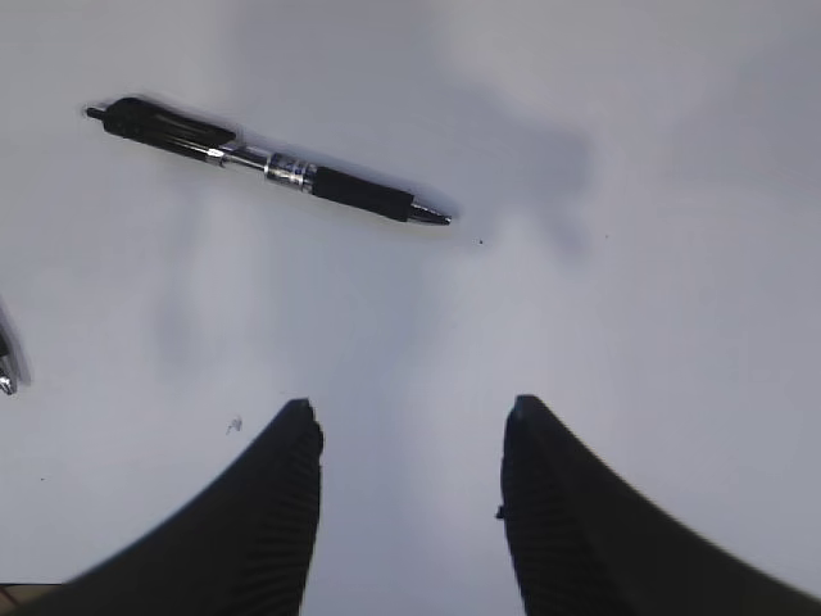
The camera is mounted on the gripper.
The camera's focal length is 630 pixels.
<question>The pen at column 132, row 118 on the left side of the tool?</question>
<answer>yep</answer>
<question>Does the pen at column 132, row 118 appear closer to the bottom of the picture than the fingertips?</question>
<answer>nope</answer>
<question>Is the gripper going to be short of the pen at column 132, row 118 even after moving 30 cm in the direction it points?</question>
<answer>nope</answer>
